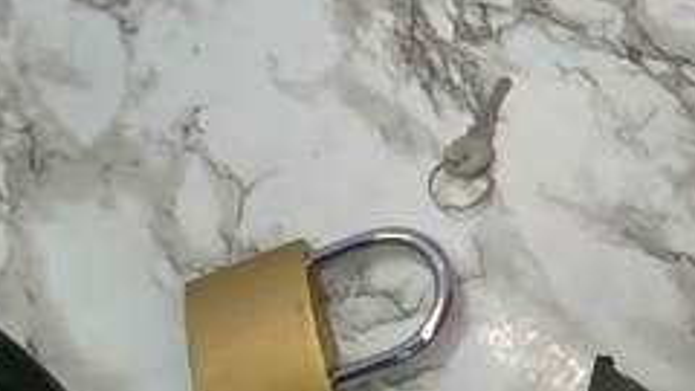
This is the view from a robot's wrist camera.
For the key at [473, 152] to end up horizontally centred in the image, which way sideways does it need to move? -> left
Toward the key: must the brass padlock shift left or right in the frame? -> right
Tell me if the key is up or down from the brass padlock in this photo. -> up
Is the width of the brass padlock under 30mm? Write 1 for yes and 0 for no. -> 0
